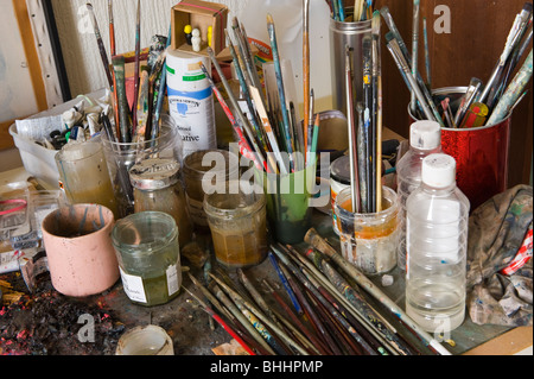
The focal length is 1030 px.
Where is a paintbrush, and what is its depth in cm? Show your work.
Position in the image: (369, 121)
Endpoints: (367, 36), (372, 212)
Span in pixels = √((372 - 367)² + (212 - 36)²) = 176 px
Actual span ≈ 19.5 cm
Depth = focal length · actual span / span in pixels = 1030 · 19.5 / 176 = 114.1 cm
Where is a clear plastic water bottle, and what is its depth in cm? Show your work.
Position in the image: (437, 248)
Endpoints: (434, 332), (439, 153)
Span in pixels = √((439 - 434)² + (332 - 153)²) = 179 px
Actual span ≈ 19.0 cm
Depth = focal length · actual span / span in pixels = 1030 · 19.0 / 179 = 109.3 cm
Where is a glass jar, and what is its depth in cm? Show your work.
Position in the image: (148, 257)
Endpoints: (141, 212), (156, 304)
Span in pixels = √((156 - 141)² + (304 - 212)²) = 93 px
Actual span ≈ 10.7 cm
Depth = focal length · actual span / span in pixels = 1030 · 10.7 / 93 = 118.5 cm
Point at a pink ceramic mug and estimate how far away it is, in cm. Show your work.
Position in the image: (81, 250)
Endpoints: (75, 204), (87, 295)
Span in pixels = √((87 - 75)² + (295 - 204)²) = 92 px
Actual span ≈ 10.6 cm
Depth = focal length · actual span / span in pixels = 1030 · 10.6 / 92 = 118.7 cm
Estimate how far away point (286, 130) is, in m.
1.23
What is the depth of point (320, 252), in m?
1.22
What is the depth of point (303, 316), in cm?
115.2
